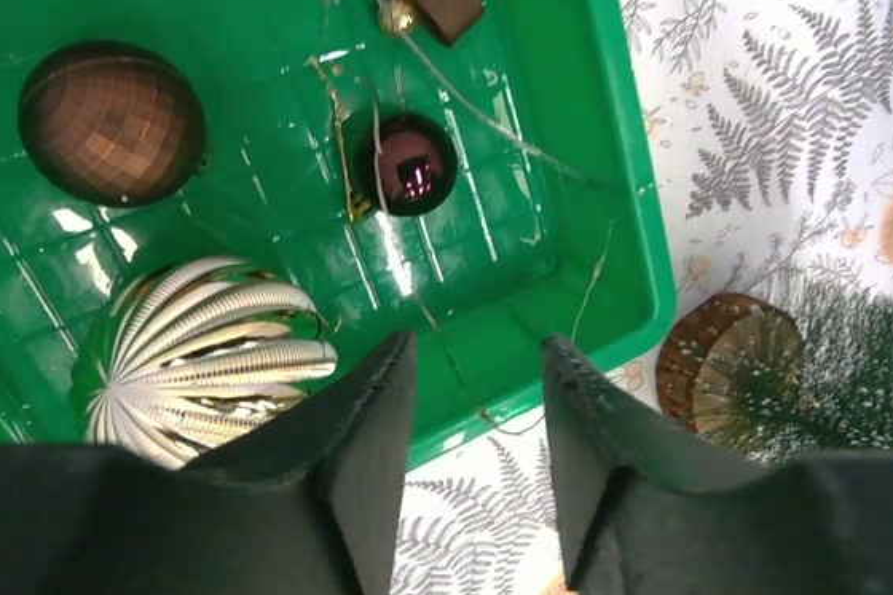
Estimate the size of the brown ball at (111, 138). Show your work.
Physical size ≈ 4.5 cm
Edges: (111, 42), (111, 204)
Apparent size = 204 - 42 = 162 px
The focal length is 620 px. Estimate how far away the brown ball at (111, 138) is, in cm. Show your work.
Distance = focal length · physical size / apparent size = 620 · 4.5 / 162 = 17.2 cm
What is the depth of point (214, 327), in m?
0.17
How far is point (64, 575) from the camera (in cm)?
3.4
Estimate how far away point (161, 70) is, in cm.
17.6
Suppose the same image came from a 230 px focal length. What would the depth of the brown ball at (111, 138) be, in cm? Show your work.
Distance = focal length · physical size / apparent size = 230 · 4.5 / 162 = 6.4 cm
